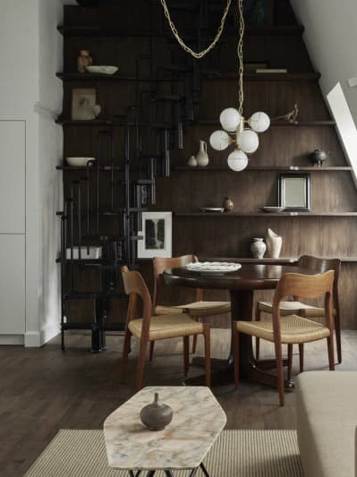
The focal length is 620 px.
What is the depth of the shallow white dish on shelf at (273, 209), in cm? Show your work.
Edges: (260, 209), (284, 209)
Real size ~ 24.8 cm
Size in the image = 284 - 260 = 24 px
Depth = focal length * real size / size in the image = 620 * 24.8 / 24 = 640.7 cm
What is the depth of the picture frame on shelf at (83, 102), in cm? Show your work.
Edges: (84, 88), (84, 120)
Real size ~ 33.9 cm
Size in the image = 120 - 88 = 32 px
Depth = focal length * real size / size in the image = 620 * 33.9 / 32 = 656.8 cm
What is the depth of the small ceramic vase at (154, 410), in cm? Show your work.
Edges: (144, 427), (168, 405)
Real size ~ 11.2 cm
Size in the image = sqrt((168 - 144)**2 + (427 - 405)**2) = 33 px
Depth = focal length * real size / size in the image = 620 * 11.2 / 33 = 210.4 cm
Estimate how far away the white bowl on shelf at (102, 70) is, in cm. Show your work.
Edges: (85, 68), (118, 69)
Real size ~ 34.0 cm
Size in the image = sqrt((118 - 85)**2 + (69 - 68)**2) = 33 px
Depth = focal length * real size / size in the image = 620 * 34.0 / 33 = 638.8 cm
